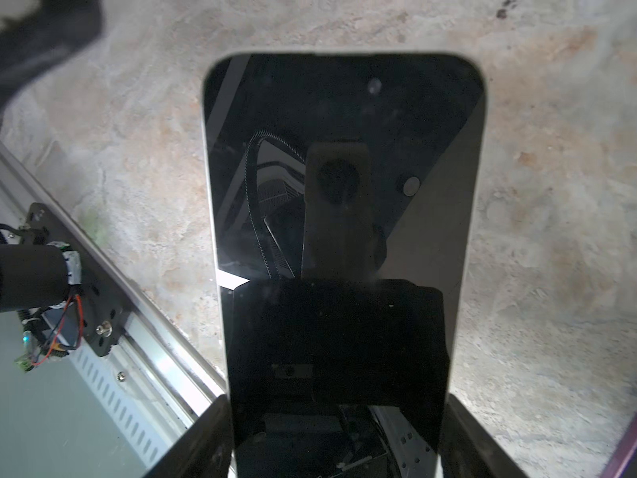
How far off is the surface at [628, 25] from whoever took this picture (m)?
~0.143 meters
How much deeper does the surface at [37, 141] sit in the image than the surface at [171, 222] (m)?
~0.095 meters
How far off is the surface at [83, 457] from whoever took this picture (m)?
~0.304 meters
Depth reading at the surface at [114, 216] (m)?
~0.303 meters
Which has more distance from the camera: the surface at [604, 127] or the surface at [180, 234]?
the surface at [180, 234]
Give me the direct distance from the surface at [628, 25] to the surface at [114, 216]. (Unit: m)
~0.423 meters
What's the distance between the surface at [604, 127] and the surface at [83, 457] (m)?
~0.543 meters
